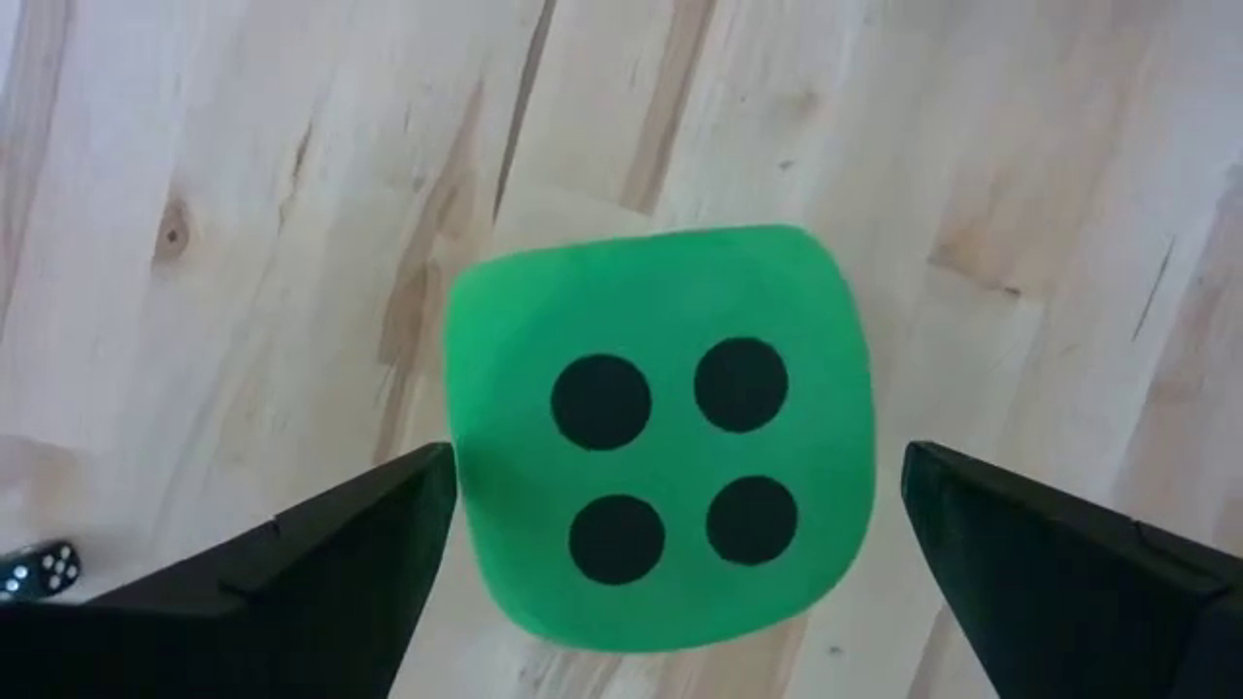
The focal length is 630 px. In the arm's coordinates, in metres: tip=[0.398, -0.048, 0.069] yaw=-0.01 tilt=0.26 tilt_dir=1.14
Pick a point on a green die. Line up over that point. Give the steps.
Green die: at (657, 430)
Where the gripper would land: (685, 464)
Gap right in the picture ~ -0.005 m
Gap up in the picture ~ 0.006 m
Picture right, in the arm's axes = (cos(yaw), sin(yaw)) = (cos(-0.01), sin(-0.01)) = (1.000, -0.010)
Picture up, in the arm's axes = (-sin(yaw), cos(yaw)) = (0.010, 1.000)
Move = gap right * picture right + gap up * picture up = -0.005 * (1.000, -0.010) + 0.006 * (0.010, 1.000) = (-0.005, 0.006) m
Goal = tip + move = (0.398, -0.048) + (-0.005, 0.006) = (0.393, -0.042) m
Distance to move = sqrt((-0.005)**2 + 0.006**2) = 0.008 m
Lined up to begin with (within 0.02 m)? 0.008 < 0.02, so yes
